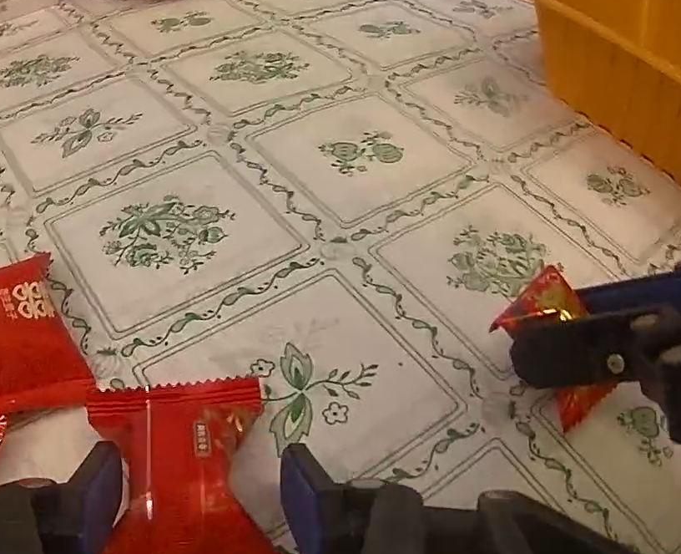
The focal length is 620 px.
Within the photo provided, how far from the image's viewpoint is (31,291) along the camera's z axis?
185 mm

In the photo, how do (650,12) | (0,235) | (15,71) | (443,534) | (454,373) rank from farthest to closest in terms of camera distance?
(650,12) > (15,71) > (0,235) > (454,373) > (443,534)

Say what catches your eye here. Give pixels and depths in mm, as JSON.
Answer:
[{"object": "red snack packet", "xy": [185, 487], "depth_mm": 137}]

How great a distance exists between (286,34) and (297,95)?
0.075m

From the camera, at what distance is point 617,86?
302 millimetres

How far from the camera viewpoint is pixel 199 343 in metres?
0.206

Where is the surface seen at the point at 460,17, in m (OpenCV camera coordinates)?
(0.092, -0.182, 0.412)

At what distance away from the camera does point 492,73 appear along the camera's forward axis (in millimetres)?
359

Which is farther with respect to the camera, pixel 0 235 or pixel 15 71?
pixel 15 71

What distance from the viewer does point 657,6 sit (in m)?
0.410

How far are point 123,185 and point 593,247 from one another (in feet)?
0.684

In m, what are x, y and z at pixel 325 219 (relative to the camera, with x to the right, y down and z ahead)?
(-0.006, -0.023, 0.255)

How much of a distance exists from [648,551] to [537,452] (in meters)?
0.052

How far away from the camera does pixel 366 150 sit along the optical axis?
0.953 ft

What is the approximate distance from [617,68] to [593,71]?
0.061 feet

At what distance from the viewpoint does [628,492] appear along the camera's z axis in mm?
183

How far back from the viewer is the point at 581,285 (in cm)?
24.5

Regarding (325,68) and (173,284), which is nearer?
(173,284)
